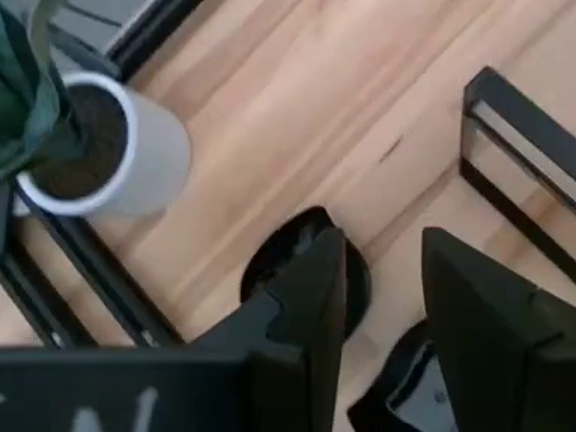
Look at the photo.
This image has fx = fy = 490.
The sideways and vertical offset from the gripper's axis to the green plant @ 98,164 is 17.0 centimetres left and 5.0 centimetres down.
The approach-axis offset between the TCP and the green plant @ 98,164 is 20.1 centimetres.
